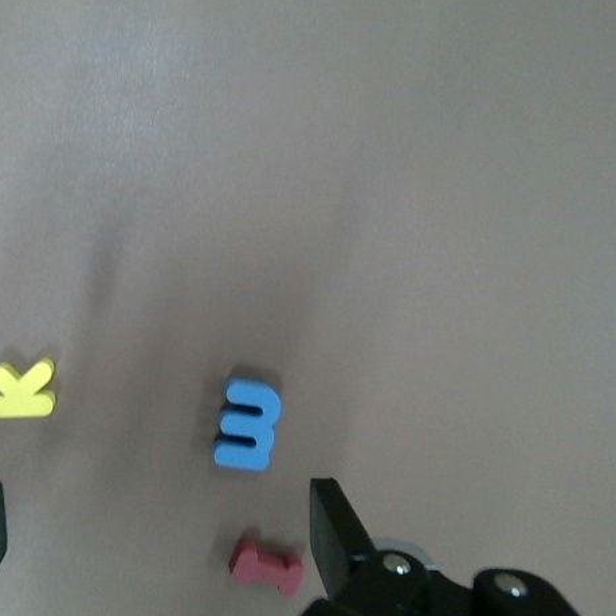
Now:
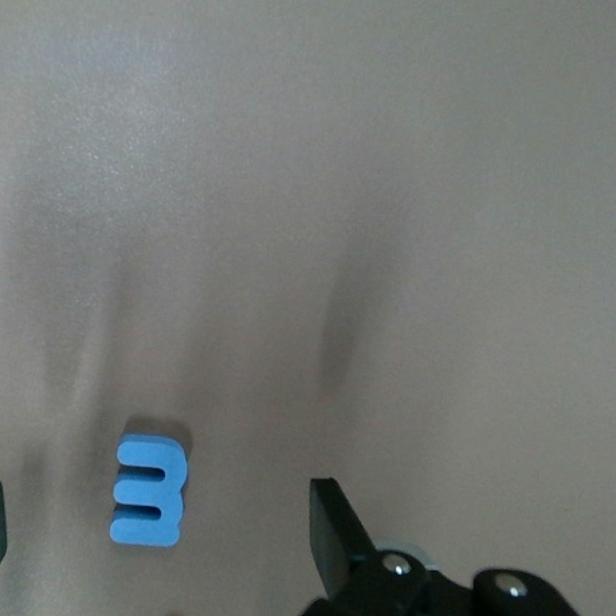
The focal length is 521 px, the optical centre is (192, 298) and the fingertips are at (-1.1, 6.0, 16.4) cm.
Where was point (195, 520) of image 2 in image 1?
[279, 451]
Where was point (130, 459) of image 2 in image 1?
[235, 398]
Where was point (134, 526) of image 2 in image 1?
[234, 452]
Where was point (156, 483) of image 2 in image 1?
[255, 419]
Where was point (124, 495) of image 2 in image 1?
[228, 427]
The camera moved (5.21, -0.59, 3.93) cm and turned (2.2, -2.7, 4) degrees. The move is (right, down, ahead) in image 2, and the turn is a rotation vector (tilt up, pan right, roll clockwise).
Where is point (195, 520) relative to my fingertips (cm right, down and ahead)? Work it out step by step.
In image 1: (279, 451)
Lens distortion: small
Without the rotation = (279, 451) rotated by (-2.2, 2.7, -4) degrees = (317, 467)
Disparity in x = 317 - 195 = 122 px
Pixels from centre = 317 - 192 = 125 px
Depth = (focal length × move right - pixels from centre × move ahead) / disparity = (521 × 5.21 - 125 × 3.93) / 122 = (2714.41 - 491.25) / 122 = 2223.16 / 122 = 18.2 cm
Right of the camera = (x - centre x) × depth / focal length = (195 - 192) × 18.2 / 521 = 0.1 cm
Down from the camera = (y - centre y) × depth / focal length = (520 - 298) × 18.2 / 521 = 7.8 cm
From the fingertips = (right, down, depth) - fingertips = (0.1, 7.8, 18.2) - (-1.1, 6.0, 16.4) = (1.2, 1.8, 1.8) cm
Between the fingers? no
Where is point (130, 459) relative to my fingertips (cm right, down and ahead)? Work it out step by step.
In image 1: (235, 398)
Lens distortion: small
Without the rotation = (235, 398) rotated by (-2.2, 2.7, -4) degrees = (268, 415)
Disparity in x = 268 - 130 = 138 px
Pixels from centre = 268 - 192 = 76 px
Depth = (focal length × move right - pixels from centre × move ahead) / disparity = (521 × 5.21 - 76 × 3.93) / 138 = (2714.41 - 298.68) / 138 = 2415.73 / 138 = 17.5 cm
Right of the camera = (x - centre x) × depth / focal length = (130 - 192) × 17.5 / 521 = -2.1 cm
Down from the camera = (y - centre y) × depth / focal length = (459 - 298) × 17.5 / 521 = 5.4 cm
From the fingertips = (right, down, depth) - fingertips = (-2.1, 5.4, 17.5) - (-1.1, 6.0, 16.4) = (-1.0, -0.6, 1.1) cm
Between the fingers? maybe
